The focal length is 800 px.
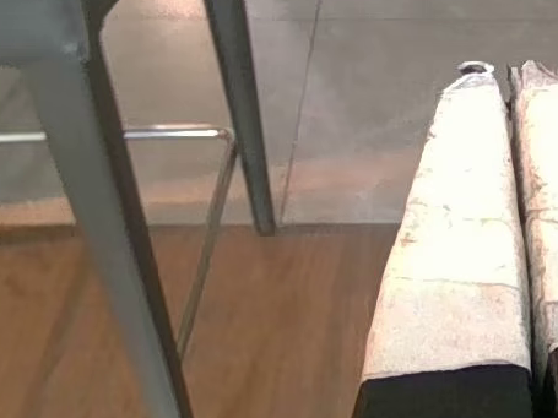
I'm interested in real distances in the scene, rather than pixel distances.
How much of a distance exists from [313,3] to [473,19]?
1.139 ft

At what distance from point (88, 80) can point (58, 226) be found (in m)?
0.737

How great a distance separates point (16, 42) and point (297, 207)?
2.451 ft

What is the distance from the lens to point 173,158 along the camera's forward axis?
1.332 meters

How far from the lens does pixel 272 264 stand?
3.743 ft

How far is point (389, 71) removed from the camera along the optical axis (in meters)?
1.473

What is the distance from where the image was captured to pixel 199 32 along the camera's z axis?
1.642m

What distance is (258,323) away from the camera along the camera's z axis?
1066mm

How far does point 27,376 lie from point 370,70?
2.578 ft

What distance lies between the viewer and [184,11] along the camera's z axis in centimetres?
171.2

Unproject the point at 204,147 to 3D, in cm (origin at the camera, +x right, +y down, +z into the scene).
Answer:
(-11.5, -10.3, 134.7)

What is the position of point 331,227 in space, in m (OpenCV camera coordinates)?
(0.082, 0.025, 1.182)

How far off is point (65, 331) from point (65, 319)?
0.071 ft

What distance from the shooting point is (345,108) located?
1.400 metres

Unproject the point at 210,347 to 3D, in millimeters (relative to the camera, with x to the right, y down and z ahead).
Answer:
(-79, 170, 1046)

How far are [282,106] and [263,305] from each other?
460mm

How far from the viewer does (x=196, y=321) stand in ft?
3.538

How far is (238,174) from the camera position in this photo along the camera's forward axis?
4.204 feet

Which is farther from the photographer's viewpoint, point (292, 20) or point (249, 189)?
point (292, 20)
